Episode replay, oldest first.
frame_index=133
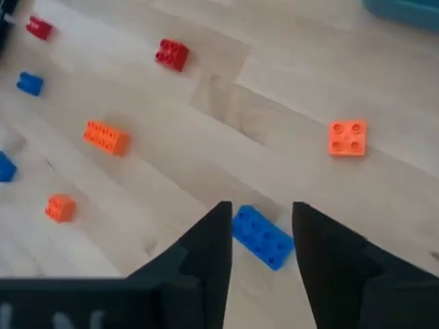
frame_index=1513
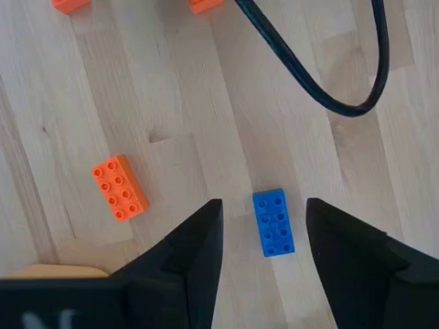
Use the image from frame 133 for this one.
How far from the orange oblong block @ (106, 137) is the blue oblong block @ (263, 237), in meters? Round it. Approximately 0.26 metres.
